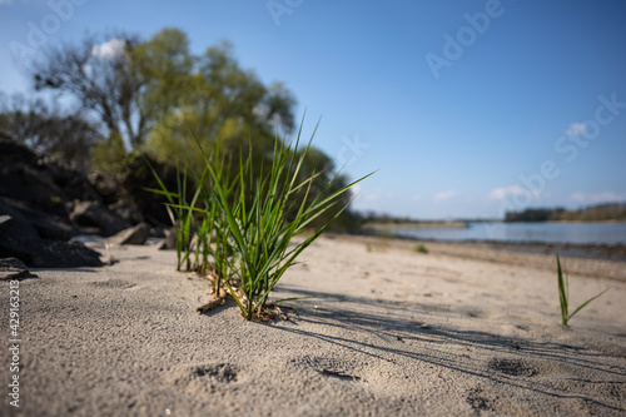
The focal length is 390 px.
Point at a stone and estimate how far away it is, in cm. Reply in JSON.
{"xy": [63, 254], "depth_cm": 178.6}
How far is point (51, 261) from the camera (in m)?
1.731
